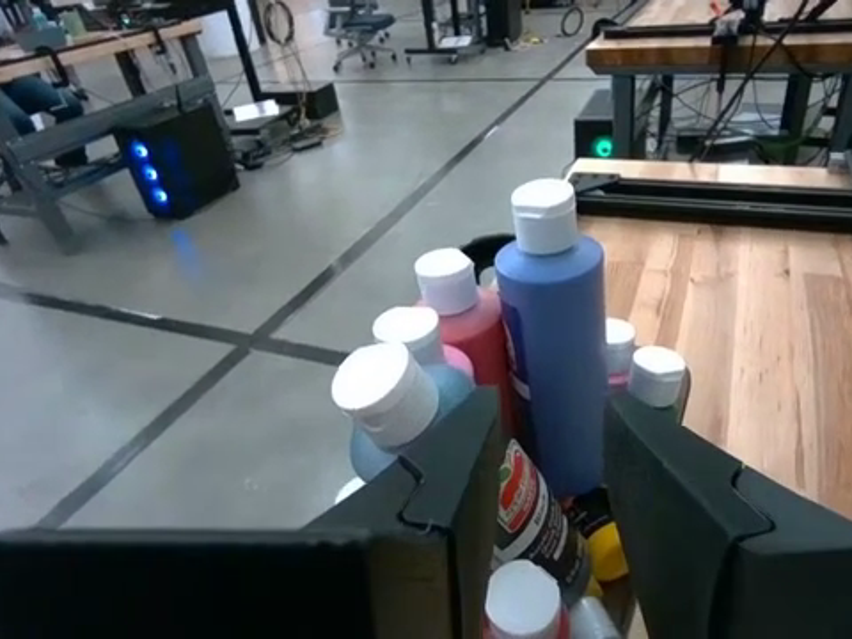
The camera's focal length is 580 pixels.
forward distance from the fingertips along the tool axis to the blue bottle at (551,265):
145 millimetres
